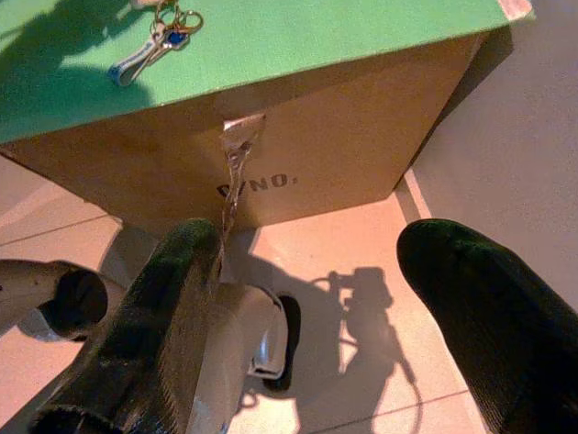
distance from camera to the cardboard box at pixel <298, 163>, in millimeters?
Around 493 mm.
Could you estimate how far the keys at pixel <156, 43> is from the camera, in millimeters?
Maybe 327 mm.
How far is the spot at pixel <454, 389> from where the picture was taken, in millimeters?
Its depth is about 639 mm.
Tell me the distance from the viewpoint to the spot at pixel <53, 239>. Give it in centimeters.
That's 78.5 cm.
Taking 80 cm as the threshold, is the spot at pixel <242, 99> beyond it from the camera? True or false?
false
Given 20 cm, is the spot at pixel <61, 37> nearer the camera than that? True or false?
false
